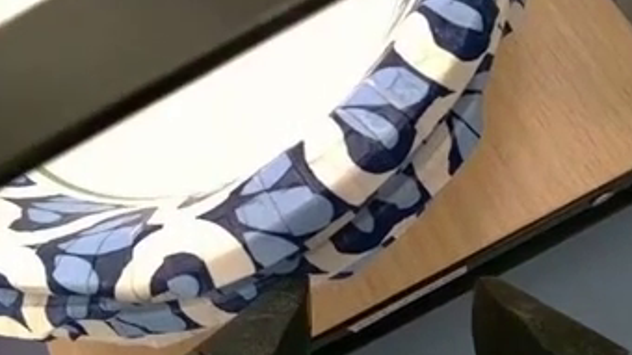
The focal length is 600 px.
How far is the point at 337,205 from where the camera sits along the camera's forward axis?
0.351 ft

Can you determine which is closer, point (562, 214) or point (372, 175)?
point (372, 175)

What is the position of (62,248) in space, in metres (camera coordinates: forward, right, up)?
(0.120, -0.050, -0.014)

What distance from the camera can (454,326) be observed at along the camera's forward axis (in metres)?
0.205

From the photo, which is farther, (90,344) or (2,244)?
(90,344)

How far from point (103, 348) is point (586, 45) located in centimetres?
16.8

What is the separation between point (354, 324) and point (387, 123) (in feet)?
0.270

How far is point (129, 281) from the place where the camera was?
0.112 meters

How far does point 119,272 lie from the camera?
4.45 inches

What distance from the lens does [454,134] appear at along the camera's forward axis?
120 millimetres

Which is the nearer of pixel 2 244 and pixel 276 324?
pixel 276 324

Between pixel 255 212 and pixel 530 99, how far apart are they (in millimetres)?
103

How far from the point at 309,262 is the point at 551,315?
0.050 meters

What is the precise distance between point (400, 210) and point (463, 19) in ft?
0.126

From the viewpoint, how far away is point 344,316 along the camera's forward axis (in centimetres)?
16.9

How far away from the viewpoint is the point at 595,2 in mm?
180

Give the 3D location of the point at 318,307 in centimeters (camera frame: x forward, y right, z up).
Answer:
(17.1, 0.1, -3.7)

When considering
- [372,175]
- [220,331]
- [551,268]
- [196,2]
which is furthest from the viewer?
[551,268]

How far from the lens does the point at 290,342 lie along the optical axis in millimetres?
83

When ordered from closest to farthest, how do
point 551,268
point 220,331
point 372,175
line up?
point 220,331
point 372,175
point 551,268

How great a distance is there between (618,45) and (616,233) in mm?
65

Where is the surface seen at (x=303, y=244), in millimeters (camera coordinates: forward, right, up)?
(111, -2, -12)

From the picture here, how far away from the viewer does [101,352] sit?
7.08 inches
